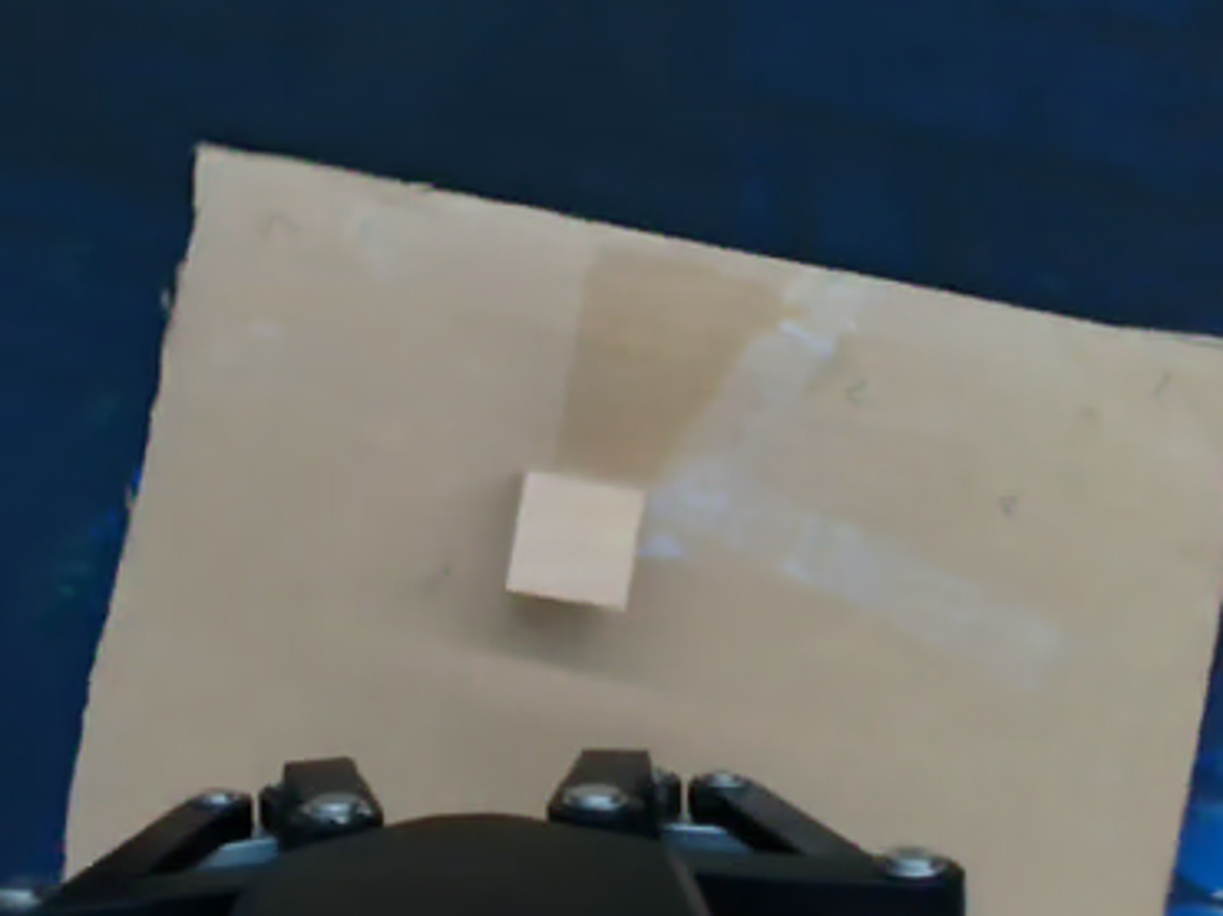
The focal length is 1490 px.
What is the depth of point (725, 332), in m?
0.402
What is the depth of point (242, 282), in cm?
39.9
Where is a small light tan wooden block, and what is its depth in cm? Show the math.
Position in the image: (576, 527)
Opposite edges: (565, 601), (586, 480)
Apparent size = sqrt((586 - 565)^2 + (601 - 480)^2) = 123 px
True size ≈ 3.0 cm
Depth = focal length * true size / apparent size = 1490 * 3.0 / 123 = 36.3 cm
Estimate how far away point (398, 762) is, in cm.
39.5
